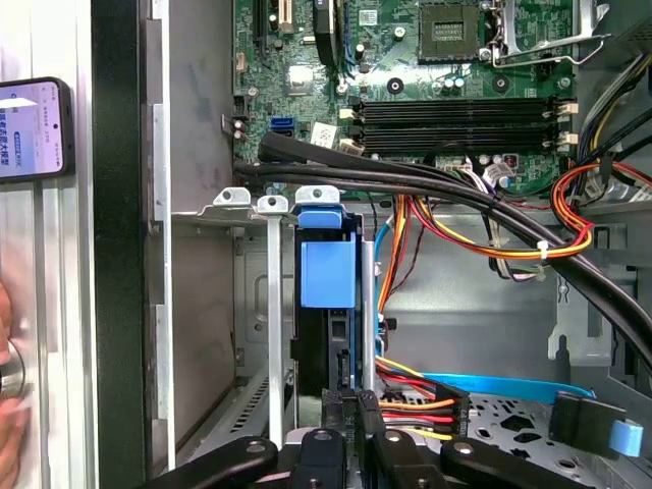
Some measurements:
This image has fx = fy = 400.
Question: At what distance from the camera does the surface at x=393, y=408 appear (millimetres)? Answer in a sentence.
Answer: Its depth is about 162 mm.

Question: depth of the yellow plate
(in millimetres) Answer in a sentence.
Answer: No yellow plate in view, so I can't say.

